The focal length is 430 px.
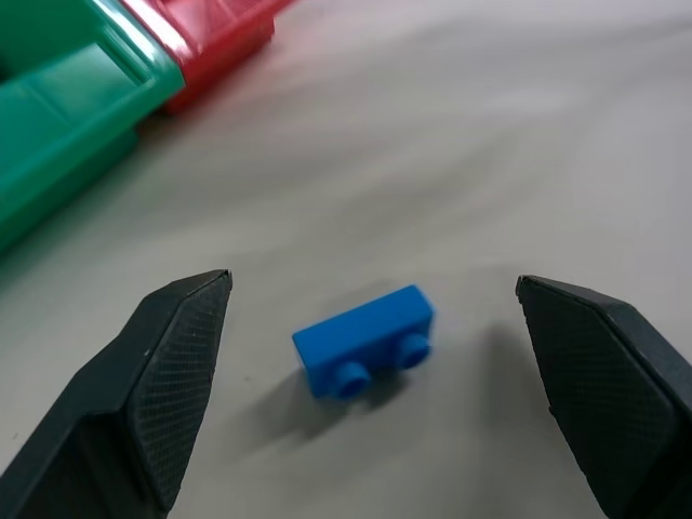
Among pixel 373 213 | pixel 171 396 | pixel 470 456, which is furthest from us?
pixel 373 213

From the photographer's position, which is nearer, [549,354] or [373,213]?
[549,354]

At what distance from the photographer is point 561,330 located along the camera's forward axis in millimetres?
84

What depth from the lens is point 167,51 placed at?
0.175 meters

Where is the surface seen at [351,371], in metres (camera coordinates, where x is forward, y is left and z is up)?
(0.097, -0.001, -0.025)

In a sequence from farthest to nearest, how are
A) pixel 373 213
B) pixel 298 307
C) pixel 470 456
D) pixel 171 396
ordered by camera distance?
pixel 373 213, pixel 298 307, pixel 470 456, pixel 171 396

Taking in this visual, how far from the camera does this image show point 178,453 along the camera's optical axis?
0.069 meters

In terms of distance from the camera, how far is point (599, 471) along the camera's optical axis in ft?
0.222

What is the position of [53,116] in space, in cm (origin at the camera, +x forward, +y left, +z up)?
(14.1, 9.8, 4.9)

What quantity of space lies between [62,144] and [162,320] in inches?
4.18

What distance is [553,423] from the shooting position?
3.54 inches

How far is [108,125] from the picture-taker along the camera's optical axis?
0.496ft

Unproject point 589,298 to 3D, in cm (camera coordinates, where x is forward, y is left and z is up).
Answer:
(7.7, -4.5, -0.7)

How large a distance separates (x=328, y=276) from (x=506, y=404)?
60 mm

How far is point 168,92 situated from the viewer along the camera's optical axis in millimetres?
174

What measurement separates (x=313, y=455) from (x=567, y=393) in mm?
55

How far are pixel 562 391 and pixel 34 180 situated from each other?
0.156 m

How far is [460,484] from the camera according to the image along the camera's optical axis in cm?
8.5

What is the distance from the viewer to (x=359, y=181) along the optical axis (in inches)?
6.28

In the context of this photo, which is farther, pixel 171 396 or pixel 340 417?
pixel 340 417

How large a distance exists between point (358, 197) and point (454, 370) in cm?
7.3
